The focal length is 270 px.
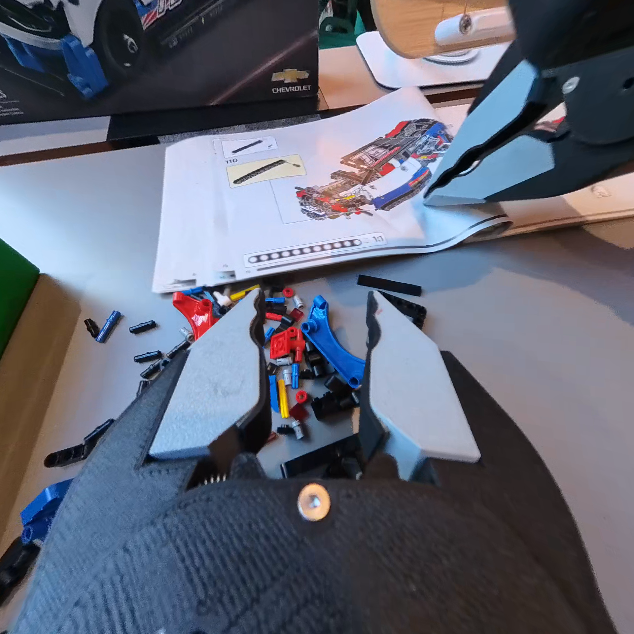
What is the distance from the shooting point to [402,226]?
0.736 ft

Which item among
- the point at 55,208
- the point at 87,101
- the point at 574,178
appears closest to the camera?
the point at 574,178

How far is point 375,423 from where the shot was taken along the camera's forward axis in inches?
2.73

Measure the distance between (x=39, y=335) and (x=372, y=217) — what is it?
269 mm

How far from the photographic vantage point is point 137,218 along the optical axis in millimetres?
244

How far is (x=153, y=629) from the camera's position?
3.7 centimetres

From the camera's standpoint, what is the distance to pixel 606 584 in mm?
128

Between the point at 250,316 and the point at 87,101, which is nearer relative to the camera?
the point at 250,316

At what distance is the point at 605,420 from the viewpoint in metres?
0.161

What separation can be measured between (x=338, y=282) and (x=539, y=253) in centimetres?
16.7

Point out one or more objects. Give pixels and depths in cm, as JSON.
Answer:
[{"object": "black box", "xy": [212, 51], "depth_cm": 28.2}, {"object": "desk", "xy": [514, 326], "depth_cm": 19.0}, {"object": "open instruction booklet", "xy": [205, 212], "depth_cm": 23.8}]

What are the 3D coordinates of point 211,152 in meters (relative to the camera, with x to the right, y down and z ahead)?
(-0.110, -0.172, 0.278)

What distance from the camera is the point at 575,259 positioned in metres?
0.214

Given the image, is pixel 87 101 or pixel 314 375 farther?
pixel 87 101

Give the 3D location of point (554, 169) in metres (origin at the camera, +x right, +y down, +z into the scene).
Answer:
(0.128, -0.079, 0.143)

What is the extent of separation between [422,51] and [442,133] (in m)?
0.075

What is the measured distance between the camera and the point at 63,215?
24.6cm

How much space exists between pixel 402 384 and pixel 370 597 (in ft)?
0.159
